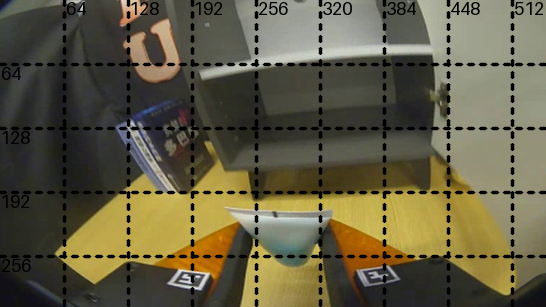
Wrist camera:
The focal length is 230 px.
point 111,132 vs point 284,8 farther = point 111,132
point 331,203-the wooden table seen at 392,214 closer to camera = wooden table seen at 392,214
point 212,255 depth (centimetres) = 10.5
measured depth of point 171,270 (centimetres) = 7.9
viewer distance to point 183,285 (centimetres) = 6.9
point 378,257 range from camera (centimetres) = 9.2
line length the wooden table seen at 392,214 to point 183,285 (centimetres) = 33.5
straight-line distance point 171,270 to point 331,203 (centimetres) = 35.3
